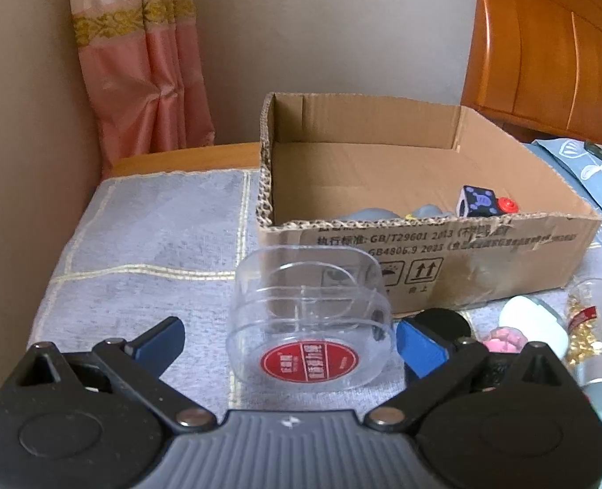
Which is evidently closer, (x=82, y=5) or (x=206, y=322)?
(x=206, y=322)

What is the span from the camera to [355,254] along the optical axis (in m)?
0.16

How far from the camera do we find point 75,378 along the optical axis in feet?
0.21

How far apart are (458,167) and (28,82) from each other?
62.6 centimetres

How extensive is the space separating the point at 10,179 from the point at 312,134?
1.434ft

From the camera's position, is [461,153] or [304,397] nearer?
[304,397]

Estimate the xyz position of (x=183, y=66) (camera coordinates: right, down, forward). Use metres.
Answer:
(-0.235, -0.363, 0.568)

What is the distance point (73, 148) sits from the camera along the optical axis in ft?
1.62

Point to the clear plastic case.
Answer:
(310, 321)

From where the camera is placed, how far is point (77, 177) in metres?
0.52

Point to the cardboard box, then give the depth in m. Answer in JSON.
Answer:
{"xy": [427, 255], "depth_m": 0.166}

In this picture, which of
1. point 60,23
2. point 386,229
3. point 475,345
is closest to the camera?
point 475,345

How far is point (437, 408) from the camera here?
60 mm

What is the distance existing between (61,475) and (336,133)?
383 millimetres

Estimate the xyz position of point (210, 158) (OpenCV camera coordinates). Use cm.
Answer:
(-10.4, -10.0, 36.5)

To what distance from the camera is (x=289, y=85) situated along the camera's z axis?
0.82 metres

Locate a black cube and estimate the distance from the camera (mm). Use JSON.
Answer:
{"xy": [478, 202], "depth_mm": 231}

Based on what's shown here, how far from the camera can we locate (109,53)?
426 millimetres

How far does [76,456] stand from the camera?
0.04 metres

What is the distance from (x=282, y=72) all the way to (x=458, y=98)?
53.7 cm
